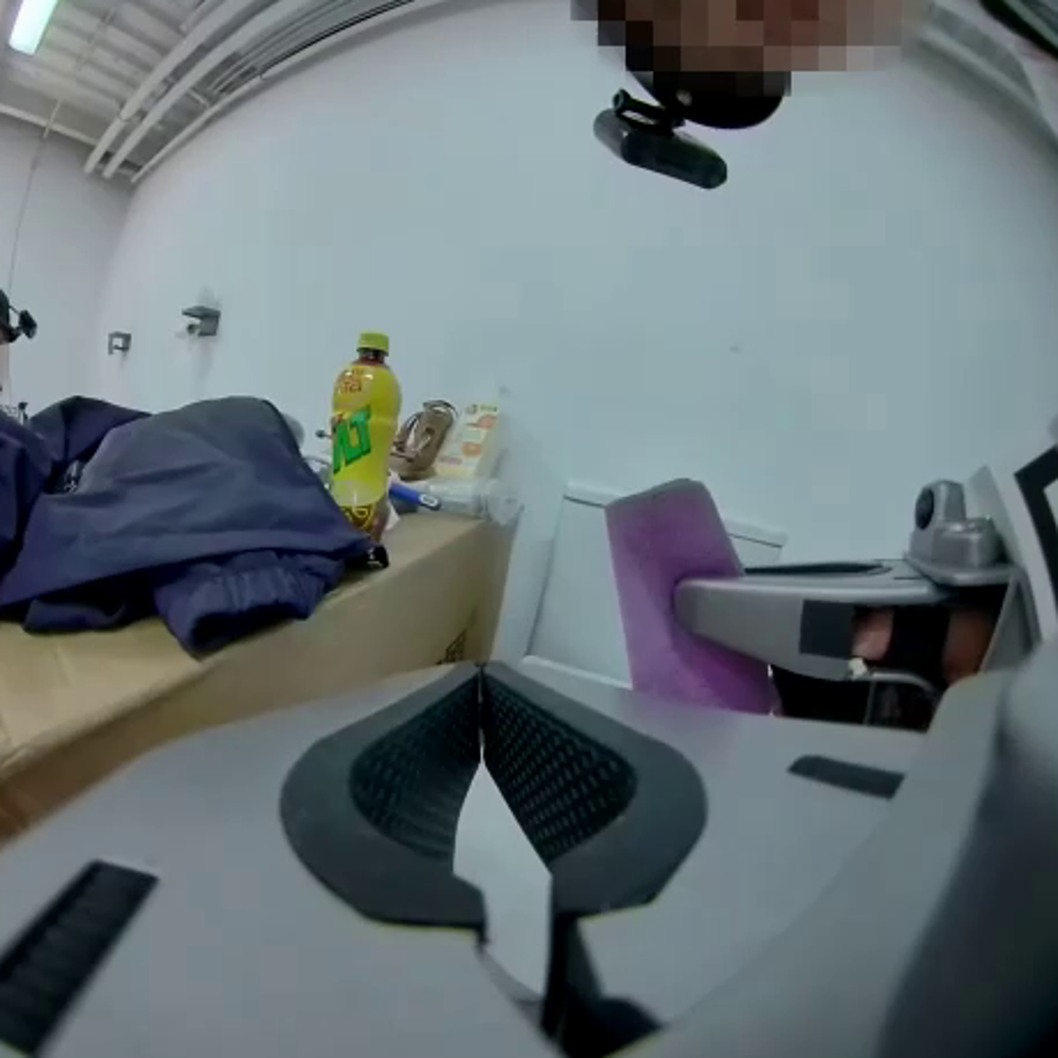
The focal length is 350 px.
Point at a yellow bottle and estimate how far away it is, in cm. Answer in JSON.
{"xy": [359, 442], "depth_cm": 30.6}
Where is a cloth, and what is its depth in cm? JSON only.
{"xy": [661, 541], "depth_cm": 15.1}
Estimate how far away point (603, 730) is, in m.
0.07
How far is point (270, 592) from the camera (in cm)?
14.8
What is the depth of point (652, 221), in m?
0.61
